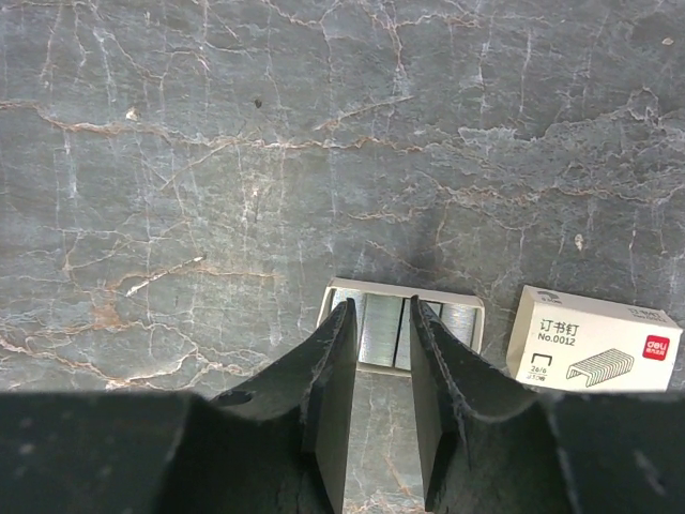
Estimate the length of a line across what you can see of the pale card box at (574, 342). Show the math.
Physical size ≈ 5.7 cm
Endpoints: (512, 331), (675, 362)
Size in pixels = √((675 - 512)² + (362 - 331)²) = 166 px
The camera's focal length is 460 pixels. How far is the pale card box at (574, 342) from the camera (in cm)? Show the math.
Distance = focal length × physical size / size in pixels = 460 × 5.7 / 166 = 15.8 cm
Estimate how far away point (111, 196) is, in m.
0.17
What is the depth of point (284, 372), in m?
0.09
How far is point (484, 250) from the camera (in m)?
0.17
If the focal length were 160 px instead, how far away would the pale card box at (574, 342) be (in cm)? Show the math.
Distance = focal length × physical size / size in pixels = 160 × 5.7 / 166 = 5.5 cm
